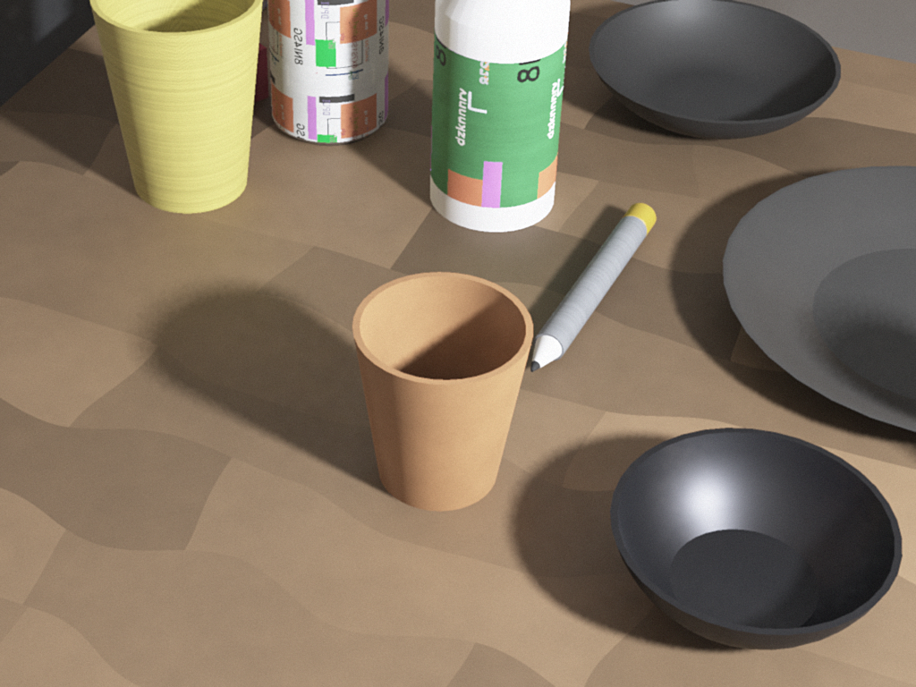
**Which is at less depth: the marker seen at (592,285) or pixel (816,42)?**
the marker seen at (592,285)

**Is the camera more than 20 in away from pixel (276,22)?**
yes

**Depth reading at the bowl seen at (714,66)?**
41.4 in

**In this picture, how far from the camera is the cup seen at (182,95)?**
34.1 in

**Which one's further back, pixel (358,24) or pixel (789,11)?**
pixel (789,11)

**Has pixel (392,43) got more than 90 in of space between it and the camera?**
no

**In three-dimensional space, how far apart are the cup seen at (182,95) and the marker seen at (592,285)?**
8.8 in

